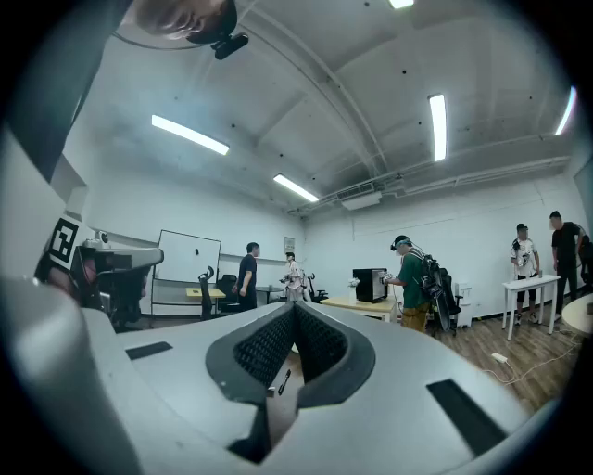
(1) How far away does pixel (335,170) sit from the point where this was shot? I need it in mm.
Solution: Maybe 3092 millimeters.
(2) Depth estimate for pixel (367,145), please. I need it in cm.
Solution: About 232.0 centimeters from the camera.
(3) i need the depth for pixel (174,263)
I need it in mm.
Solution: It's about 2143 millimeters away.
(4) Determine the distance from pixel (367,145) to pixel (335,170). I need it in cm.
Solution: Around 93.2 centimeters.
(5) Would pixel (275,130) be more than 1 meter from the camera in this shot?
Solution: yes
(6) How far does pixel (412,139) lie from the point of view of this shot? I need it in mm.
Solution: 1958 millimeters, roughly.
